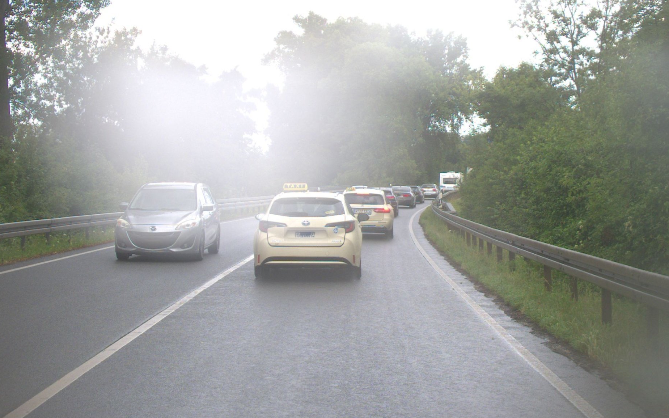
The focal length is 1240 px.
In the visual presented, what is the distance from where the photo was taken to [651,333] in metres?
13.1

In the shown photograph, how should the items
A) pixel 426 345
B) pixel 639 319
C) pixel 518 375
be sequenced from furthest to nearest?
1. pixel 639 319
2. pixel 426 345
3. pixel 518 375

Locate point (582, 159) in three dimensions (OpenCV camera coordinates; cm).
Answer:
(461, -92, 2308)

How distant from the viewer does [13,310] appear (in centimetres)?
1516

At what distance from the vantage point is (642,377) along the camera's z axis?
30.6 ft

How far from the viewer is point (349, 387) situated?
31.6 ft

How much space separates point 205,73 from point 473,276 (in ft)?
175

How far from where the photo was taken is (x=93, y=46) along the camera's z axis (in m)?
56.8

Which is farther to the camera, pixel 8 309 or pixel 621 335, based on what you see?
pixel 8 309

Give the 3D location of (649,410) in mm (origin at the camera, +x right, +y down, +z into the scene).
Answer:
(2221, 1411, 8762)

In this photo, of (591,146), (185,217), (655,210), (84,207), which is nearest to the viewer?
(655,210)

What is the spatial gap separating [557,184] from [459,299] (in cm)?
698

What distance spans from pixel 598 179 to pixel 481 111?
4666cm

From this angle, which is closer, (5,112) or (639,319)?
(639,319)

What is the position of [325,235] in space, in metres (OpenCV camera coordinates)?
(-0.14, 0.42, 19.30)

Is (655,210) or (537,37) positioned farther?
(537,37)

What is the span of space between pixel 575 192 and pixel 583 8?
2705cm

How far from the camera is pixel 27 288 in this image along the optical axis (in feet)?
60.7

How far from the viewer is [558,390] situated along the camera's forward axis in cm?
946

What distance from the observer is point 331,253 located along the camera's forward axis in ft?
63.1

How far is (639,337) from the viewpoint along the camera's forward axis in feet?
40.6

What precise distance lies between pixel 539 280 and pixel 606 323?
4.79 metres

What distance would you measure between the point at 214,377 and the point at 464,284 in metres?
10.3
